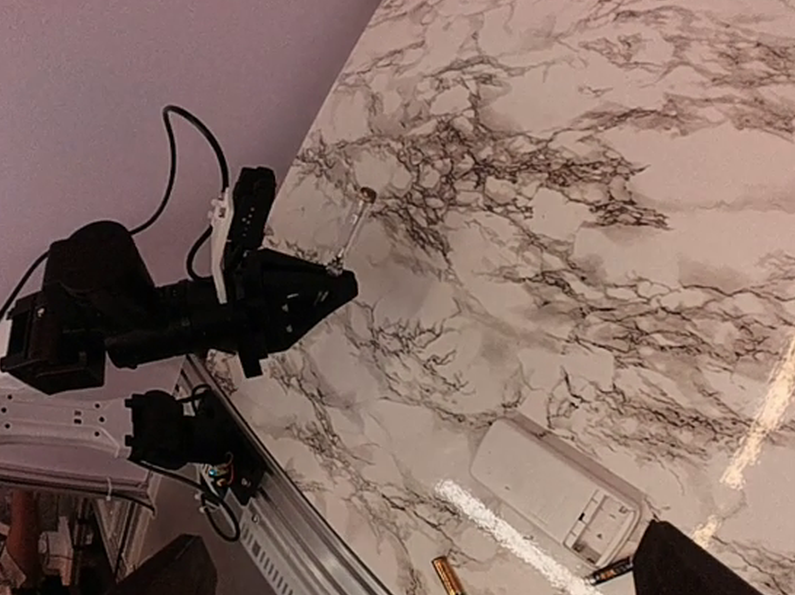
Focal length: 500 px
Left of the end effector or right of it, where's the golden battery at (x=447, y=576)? right
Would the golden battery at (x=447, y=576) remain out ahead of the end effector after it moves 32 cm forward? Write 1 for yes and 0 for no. 0
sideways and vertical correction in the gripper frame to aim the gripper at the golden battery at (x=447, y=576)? 2.5 cm to the right; 27.3 cm down
